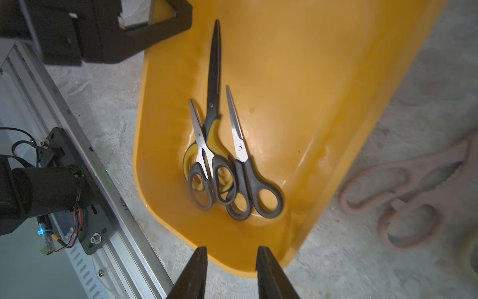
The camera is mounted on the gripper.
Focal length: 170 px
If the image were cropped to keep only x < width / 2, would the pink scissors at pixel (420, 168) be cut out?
Yes
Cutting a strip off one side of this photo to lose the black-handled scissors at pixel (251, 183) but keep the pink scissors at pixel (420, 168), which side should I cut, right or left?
Left
